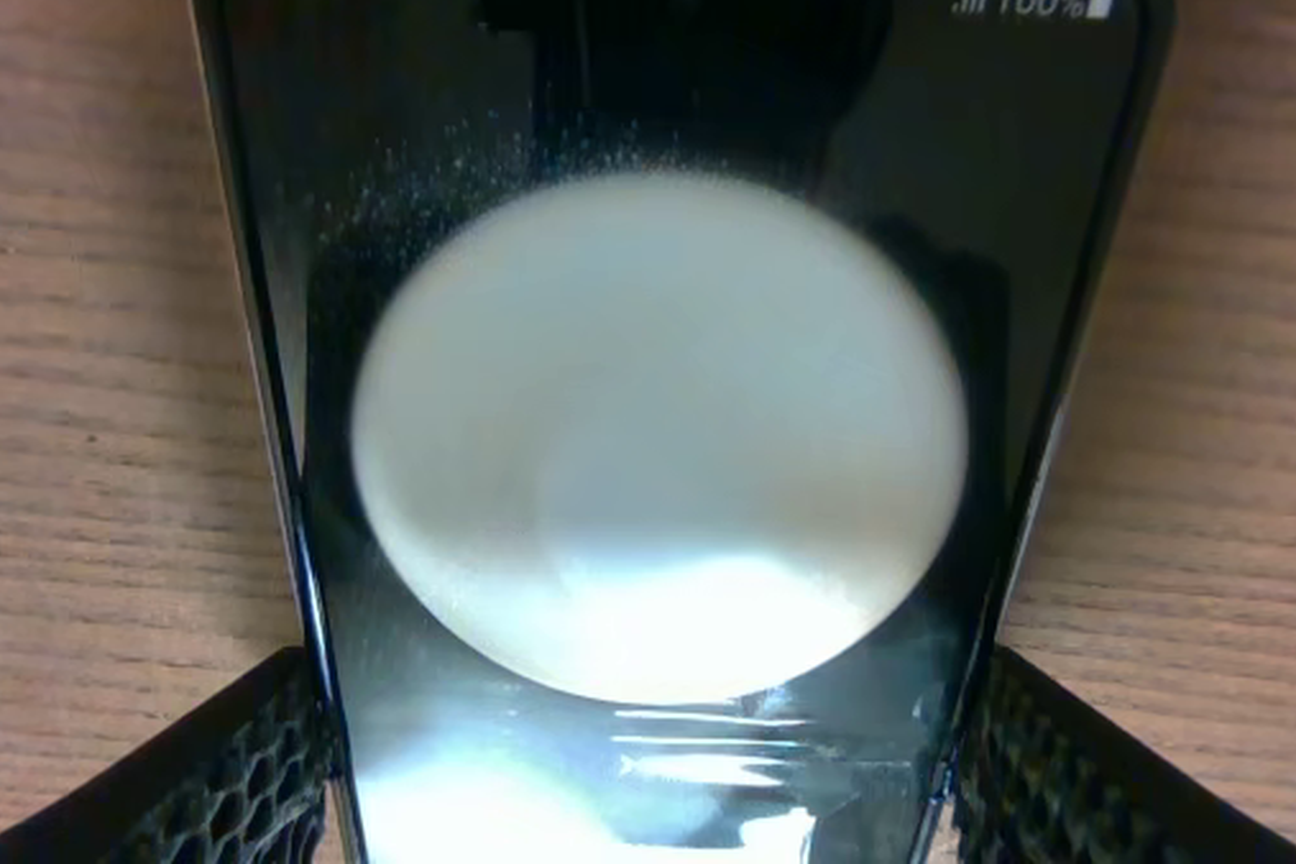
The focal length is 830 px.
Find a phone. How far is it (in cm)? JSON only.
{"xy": [911, 83], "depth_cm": 6.2}
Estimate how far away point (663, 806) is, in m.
0.093
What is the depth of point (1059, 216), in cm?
6.8
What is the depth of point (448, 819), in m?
0.094
